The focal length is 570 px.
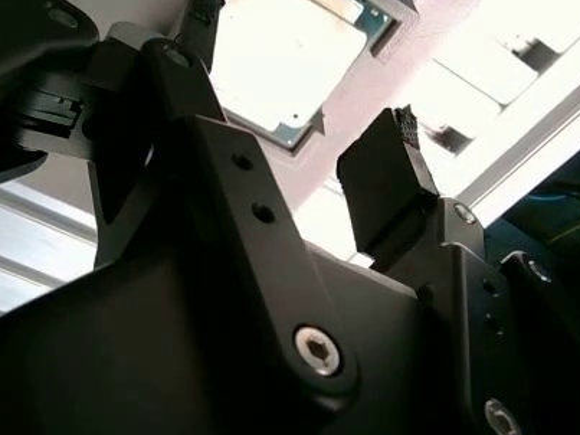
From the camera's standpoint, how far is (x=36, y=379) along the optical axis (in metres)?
0.058

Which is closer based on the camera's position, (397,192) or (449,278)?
(449,278)

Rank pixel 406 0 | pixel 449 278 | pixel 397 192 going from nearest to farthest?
pixel 449 278 → pixel 397 192 → pixel 406 0

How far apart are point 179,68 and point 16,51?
0.032 metres

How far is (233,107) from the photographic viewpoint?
0.181 meters

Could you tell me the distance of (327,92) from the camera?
0.177 m

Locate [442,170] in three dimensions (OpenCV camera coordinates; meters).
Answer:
(0.059, -0.018, 0.226)

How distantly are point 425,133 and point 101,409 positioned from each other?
17.8 cm

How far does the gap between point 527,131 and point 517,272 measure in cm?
10.7

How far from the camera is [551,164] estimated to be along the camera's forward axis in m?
0.221

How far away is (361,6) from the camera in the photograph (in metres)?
0.162

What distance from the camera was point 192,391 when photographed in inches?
2.65

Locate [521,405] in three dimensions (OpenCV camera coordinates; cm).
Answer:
(3.5, 2.8, 8.8)

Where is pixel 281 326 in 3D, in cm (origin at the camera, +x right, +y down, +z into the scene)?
(-0.1, 1.4, 7.2)

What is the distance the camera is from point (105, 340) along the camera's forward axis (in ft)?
0.216

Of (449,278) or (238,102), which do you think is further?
(238,102)

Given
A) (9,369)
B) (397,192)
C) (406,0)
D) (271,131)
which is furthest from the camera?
(271,131)

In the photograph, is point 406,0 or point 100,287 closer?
point 100,287

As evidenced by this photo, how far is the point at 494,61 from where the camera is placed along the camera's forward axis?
19.6 centimetres

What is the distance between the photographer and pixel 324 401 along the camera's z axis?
68 mm

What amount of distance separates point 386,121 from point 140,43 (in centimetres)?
7.1

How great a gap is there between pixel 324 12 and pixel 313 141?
0.046 meters

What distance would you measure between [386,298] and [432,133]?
0.424 ft
